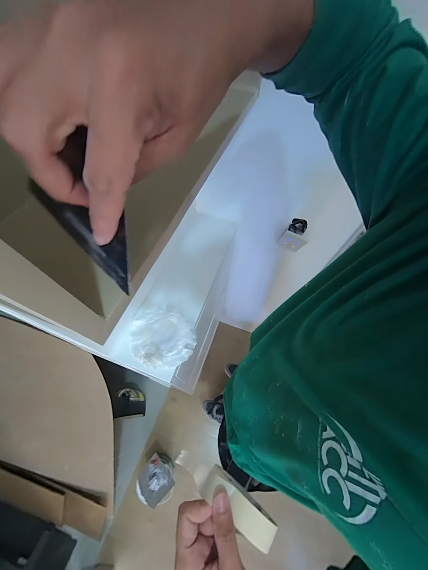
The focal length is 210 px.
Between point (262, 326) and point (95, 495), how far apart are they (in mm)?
1364

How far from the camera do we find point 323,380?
9.05 inches

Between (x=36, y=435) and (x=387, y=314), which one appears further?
(x=36, y=435)

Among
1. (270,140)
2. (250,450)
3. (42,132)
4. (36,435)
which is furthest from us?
(36,435)

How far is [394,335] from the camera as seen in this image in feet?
0.63

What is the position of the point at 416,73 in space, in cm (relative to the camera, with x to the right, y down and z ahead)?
(19.2, -20.1, 19.5)

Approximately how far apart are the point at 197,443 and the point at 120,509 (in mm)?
527

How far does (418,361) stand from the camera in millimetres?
169

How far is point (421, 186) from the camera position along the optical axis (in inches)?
7.94

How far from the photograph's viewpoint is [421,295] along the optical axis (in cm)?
18.5

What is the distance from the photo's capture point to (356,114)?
0.754 ft

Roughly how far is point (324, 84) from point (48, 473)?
1.78 meters

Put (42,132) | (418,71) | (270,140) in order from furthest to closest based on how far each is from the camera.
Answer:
(270,140) → (418,71) → (42,132)

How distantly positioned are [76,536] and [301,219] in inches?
77.93

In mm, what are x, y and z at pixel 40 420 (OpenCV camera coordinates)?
(-856, 669, 1013)

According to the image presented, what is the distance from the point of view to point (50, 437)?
101.2 centimetres

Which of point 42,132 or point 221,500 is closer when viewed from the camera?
point 42,132

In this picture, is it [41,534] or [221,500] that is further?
[41,534]

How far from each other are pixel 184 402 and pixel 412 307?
1.62 m

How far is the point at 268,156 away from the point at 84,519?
1.89 meters

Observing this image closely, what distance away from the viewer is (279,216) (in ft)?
2.44

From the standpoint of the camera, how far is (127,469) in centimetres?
128.2

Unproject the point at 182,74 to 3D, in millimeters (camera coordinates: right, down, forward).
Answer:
(-16, -104, 102)
